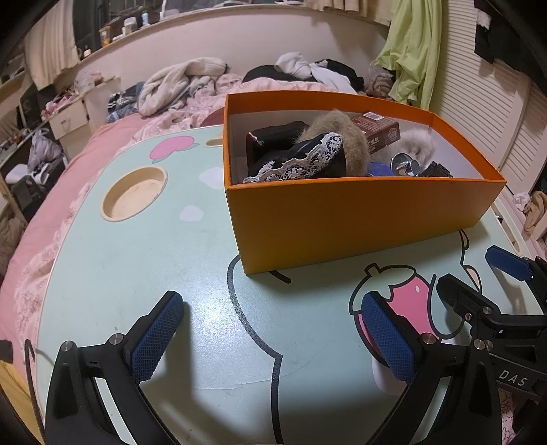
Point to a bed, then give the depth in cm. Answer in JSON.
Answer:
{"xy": [113, 136], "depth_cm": 69.3}

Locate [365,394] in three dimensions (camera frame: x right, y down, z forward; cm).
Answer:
(4.7, 8.3, 7.8)

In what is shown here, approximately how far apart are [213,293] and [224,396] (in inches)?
2.34

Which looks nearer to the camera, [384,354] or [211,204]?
[384,354]

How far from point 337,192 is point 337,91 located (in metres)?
1.032

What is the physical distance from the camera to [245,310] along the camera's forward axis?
0.110 m

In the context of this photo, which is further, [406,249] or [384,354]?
[406,249]

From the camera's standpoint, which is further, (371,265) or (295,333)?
(371,265)

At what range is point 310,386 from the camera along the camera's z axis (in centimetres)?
8.4

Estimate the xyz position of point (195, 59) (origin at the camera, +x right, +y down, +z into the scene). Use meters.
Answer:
(-0.408, -0.912, 0.773)

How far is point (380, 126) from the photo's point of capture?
0.482 ft

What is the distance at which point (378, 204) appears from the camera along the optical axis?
3.48 inches

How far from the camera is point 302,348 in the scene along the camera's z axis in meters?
0.097

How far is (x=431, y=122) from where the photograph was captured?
173 mm

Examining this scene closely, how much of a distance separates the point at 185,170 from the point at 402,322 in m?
0.208

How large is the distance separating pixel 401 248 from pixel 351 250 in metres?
0.048

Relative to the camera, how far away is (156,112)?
84.8cm

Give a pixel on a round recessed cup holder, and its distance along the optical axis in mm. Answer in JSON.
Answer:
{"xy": [133, 198], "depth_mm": 177}

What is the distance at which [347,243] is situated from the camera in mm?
114
